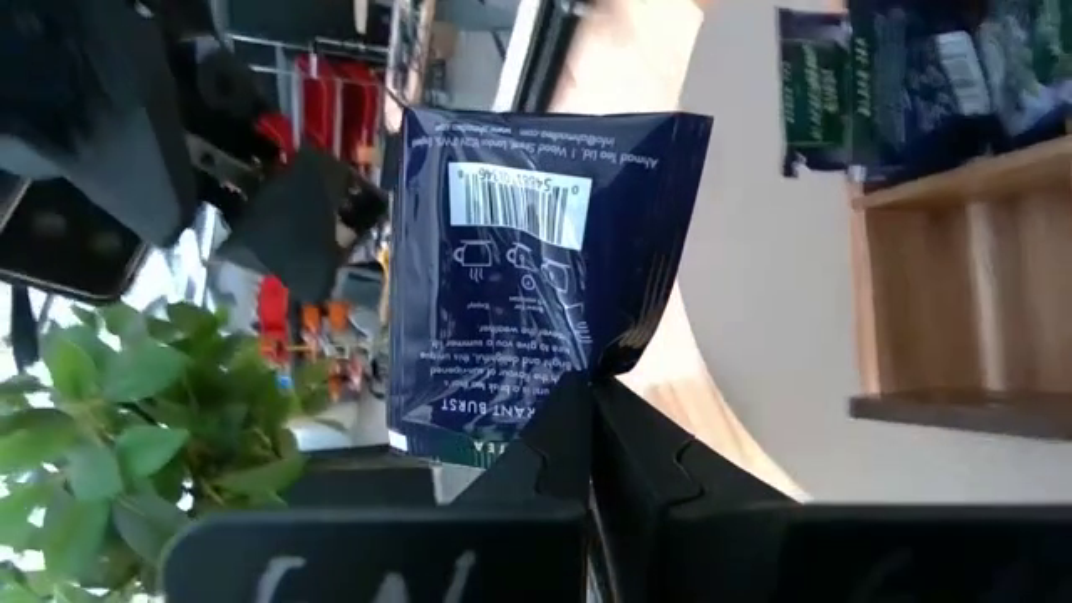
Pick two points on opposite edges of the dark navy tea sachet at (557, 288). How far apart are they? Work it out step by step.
Real span: about 5.6 cm
Endpoints: (392, 286), (669, 290)
Span in pixels = sqrt((669 - 392)^2 + (290 - 286)^2) = 277 px
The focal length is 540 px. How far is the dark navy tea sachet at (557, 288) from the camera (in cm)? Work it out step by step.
Distance = focal length * real span / span in pixels = 540 * 5.6 / 277 = 10.9 cm
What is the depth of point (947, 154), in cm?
18.7
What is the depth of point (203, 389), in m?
0.291
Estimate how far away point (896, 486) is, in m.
0.247
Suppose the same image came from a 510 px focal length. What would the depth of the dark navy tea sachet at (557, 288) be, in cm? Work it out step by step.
Distance = focal length * real span / span in pixels = 510 * 5.6 / 277 = 10.3 cm
